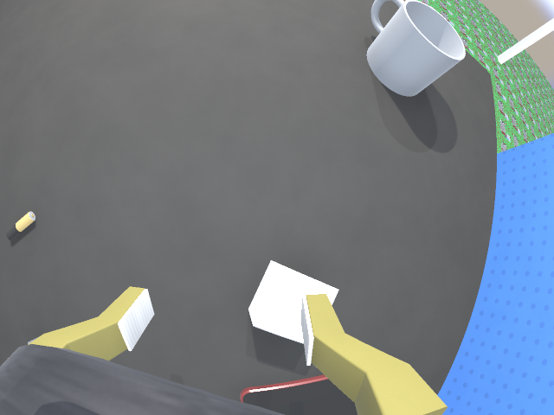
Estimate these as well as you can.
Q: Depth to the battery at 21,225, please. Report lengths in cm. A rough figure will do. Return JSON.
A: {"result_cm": 16}
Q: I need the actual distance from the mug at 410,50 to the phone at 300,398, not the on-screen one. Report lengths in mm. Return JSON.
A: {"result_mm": 348}
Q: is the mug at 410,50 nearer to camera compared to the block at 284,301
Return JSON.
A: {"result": false}
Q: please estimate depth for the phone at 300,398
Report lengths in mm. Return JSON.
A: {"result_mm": 187}
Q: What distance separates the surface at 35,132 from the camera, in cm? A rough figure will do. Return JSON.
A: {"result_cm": 18}
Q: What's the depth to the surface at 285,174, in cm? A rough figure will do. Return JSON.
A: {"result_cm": 22}
